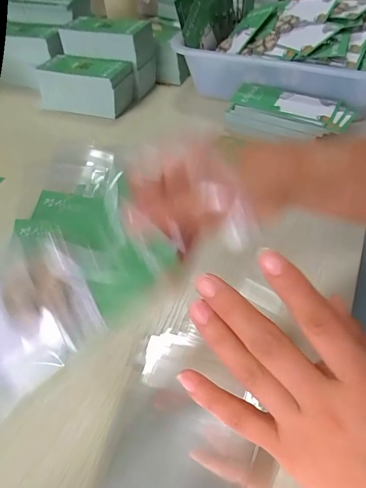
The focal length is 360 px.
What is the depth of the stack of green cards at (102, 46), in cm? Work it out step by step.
Edge pixels: (60, 28), (152, 88)
Real size ≈ 18.1 cm
Size in pixels = √((152 - 60)² + (88 - 28)²) = 110 px
Depth = focal length × real size / size in pixels = 360 × 18.1 / 110 = 59.2 cm
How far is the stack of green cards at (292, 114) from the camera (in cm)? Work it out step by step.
Edge pixels: (230, 105), (350, 125)
Real size ≈ 16.6 cm
Size in pixels = √((350 - 230)² + (125 - 105)²) = 122 px
Depth = focal length × real size / size in pixels = 360 × 16.6 / 122 = 49.0 cm
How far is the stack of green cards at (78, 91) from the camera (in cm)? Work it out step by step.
Edge pixels: (36, 80), (133, 91)
Real size ≈ 15.1 cm
Size in pixels = √((133 - 36)² + (91 - 80)²) = 98 px
Depth = focal length × real size / size in pixels = 360 × 15.1 / 98 = 55.5 cm
